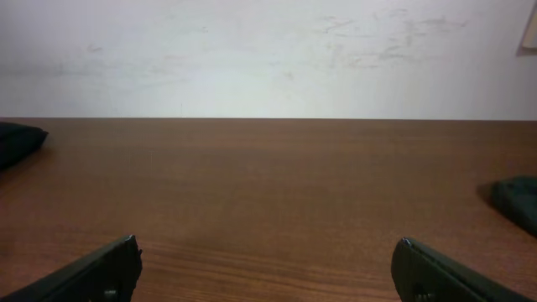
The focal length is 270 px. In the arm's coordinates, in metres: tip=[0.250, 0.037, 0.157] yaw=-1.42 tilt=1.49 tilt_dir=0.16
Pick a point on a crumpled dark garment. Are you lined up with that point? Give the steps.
Crumpled dark garment: at (516, 201)
Spot straight below the gripper: below the image
Gap right in the image ≈ 0.282 m
Gap up in the image ≈ 0.184 m
Image right, in the arm's axes = (cos(yaw), sin(yaw)) = (cos(-1.42), sin(-1.42)) = (0.150, -0.989)
Image up, in the arm's axes = (-sin(yaw), cos(yaw)) = (0.989, 0.150)
Move = gap right * image right + gap up * image up = 0.282 * (0.150, -0.989) + 0.184 * (0.989, 0.150) = (0.224, -0.251) m
New position = tip + move = (0.250, 0.037) + (0.224, -0.251) = (0.474, -0.214) m
Distance to move = sqrt(0.224^2 + (-0.251)^2) = 0.336 m
Lined up (within 0.02 m)? 0.336 >= 0.02, so no
